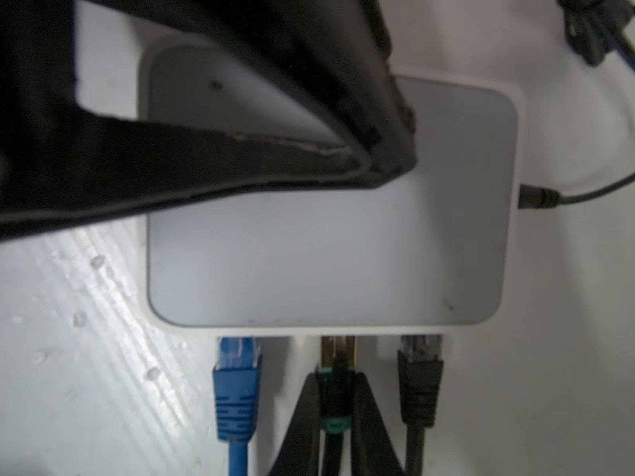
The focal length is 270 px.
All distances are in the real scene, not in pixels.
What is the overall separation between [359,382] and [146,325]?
0.071 metres

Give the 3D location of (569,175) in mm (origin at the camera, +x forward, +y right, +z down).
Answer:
(98, 99, -23)

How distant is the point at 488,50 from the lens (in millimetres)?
91

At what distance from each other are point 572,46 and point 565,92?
0.62 inches

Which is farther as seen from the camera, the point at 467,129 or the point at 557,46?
the point at 557,46

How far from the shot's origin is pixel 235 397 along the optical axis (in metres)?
0.080

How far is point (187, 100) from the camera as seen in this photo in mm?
65

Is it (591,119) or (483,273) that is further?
(591,119)

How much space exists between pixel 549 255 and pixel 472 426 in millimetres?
71

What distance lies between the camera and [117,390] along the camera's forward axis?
0.091 meters

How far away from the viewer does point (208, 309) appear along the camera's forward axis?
0.070 meters

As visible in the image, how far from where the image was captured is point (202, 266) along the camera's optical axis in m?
0.069

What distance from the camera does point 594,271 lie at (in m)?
0.102

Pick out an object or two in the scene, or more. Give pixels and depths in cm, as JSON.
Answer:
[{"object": "blue plug", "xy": [236, 371], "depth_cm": 8.0}, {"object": "white switch", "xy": [328, 255], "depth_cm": 7.1}, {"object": "black plug", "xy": [420, 371], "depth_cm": 8.7}]

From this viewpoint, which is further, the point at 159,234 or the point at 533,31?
the point at 533,31

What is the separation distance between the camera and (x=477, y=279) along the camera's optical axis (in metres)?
0.075

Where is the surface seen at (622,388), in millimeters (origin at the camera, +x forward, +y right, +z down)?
(109, 134, 62)

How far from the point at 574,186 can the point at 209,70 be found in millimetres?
133
